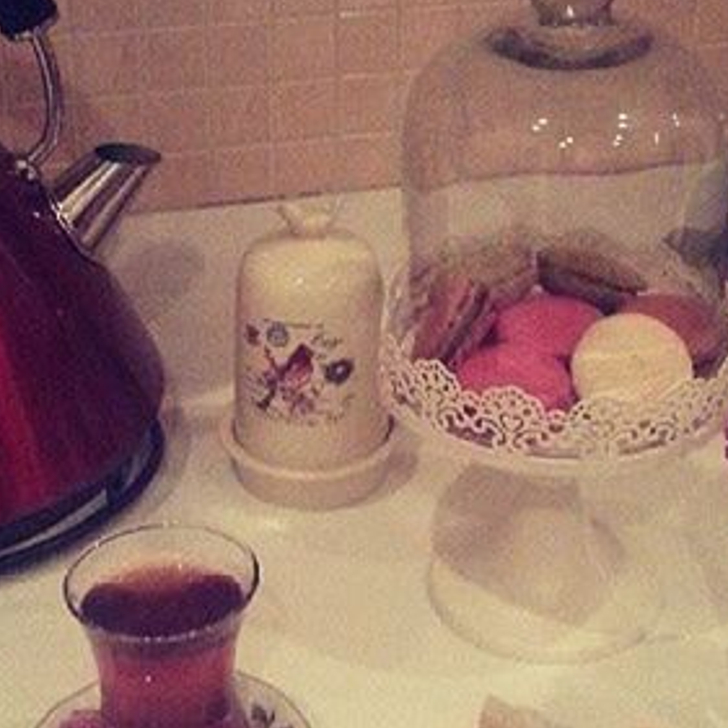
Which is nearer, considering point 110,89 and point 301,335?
point 301,335

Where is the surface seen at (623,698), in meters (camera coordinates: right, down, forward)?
(0.12, 0.15, 0.78)

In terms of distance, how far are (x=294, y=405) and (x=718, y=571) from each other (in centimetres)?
23

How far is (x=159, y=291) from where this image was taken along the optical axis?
1075 mm

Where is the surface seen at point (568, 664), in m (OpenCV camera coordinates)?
(0.10, 0.14, 0.80)

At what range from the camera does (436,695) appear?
778 mm

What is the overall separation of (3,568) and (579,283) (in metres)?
0.32

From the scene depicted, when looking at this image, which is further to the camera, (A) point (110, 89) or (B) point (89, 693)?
(A) point (110, 89)

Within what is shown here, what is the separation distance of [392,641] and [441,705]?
0.05m

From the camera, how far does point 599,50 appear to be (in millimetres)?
906

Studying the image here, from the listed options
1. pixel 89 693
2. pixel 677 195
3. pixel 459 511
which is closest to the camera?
pixel 89 693

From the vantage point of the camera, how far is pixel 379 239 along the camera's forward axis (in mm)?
1115

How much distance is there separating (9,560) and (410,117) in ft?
1.34

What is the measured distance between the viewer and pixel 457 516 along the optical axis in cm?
90

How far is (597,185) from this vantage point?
42.9 inches

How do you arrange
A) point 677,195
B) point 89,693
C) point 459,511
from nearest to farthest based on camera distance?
point 89,693, point 459,511, point 677,195

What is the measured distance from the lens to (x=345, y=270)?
0.87 meters

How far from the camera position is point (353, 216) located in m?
1.12

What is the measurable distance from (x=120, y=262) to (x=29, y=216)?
0.25 metres

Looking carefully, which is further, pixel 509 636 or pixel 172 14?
pixel 172 14

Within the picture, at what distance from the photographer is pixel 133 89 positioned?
3.44 ft

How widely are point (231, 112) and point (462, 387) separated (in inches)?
14.3

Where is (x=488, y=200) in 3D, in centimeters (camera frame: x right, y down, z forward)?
(8, -10, 108)
